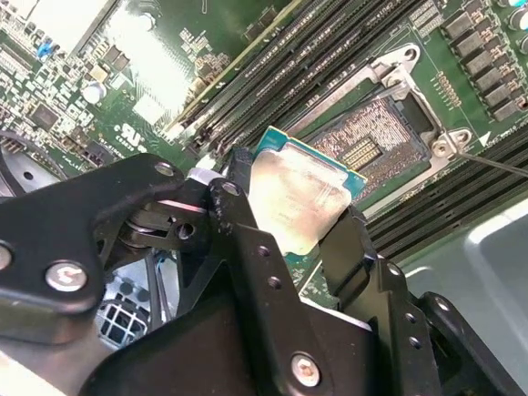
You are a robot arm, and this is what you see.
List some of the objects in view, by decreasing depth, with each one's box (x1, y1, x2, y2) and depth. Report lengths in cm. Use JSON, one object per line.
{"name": "silver cylindrical capacitor", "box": [81, 81, 107, 105], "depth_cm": 17.7}
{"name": "silver cylindrical capacitor", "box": [137, 13, 156, 32], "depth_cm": 16.5}

